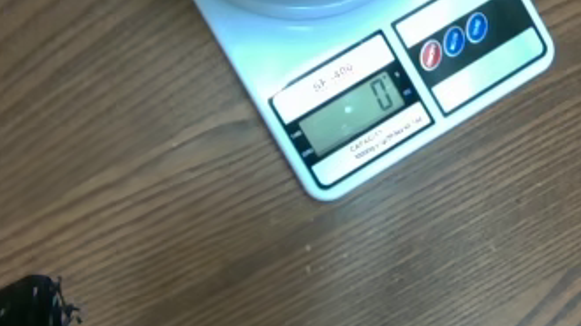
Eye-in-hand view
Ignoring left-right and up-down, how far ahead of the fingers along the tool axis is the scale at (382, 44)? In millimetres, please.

204 millimetres from the fingertips.

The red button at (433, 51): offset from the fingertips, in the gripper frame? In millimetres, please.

The gripper should go 47 millimetres right, 32 millimetres down and 206 millimetres forward.

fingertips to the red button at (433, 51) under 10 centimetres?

No.

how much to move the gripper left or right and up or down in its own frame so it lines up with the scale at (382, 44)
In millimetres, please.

In the tool frame, pointing the fingers straight at the scale at (382, 44) calls for a shift of 20 millimetres right and 27 millimetres down.

